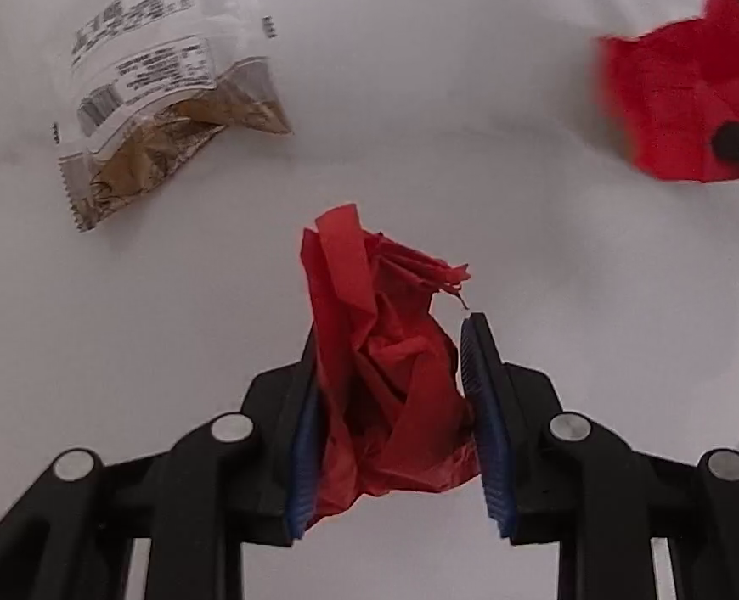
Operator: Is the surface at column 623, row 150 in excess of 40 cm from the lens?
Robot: nope
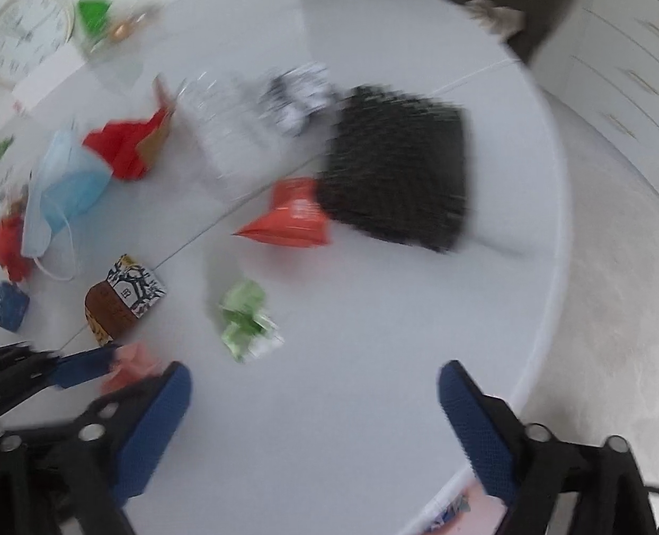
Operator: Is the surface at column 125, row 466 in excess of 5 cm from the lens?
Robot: yep
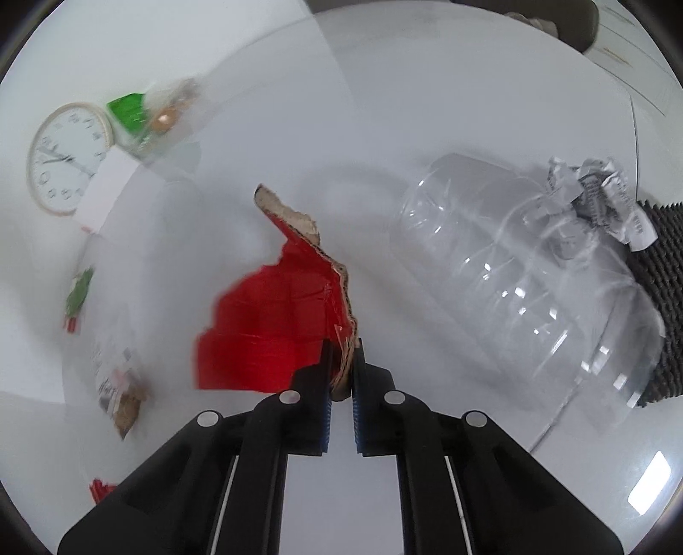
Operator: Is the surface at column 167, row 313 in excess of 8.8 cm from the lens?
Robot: yep
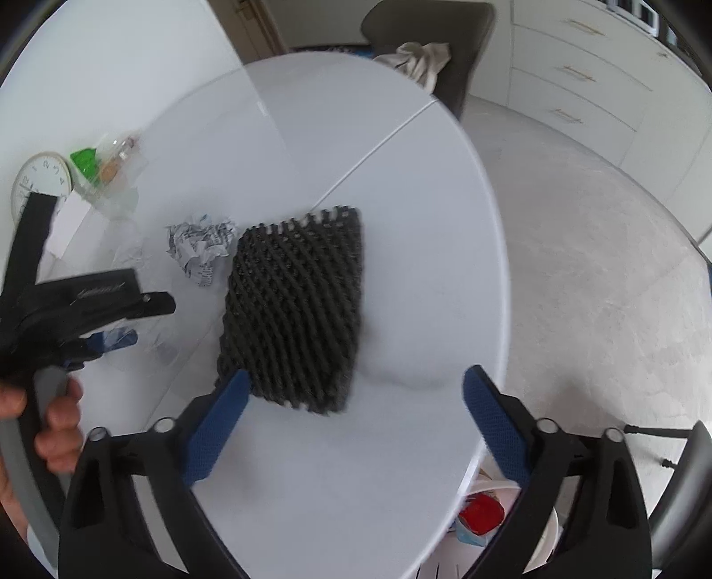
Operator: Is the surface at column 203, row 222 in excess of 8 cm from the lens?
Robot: yep
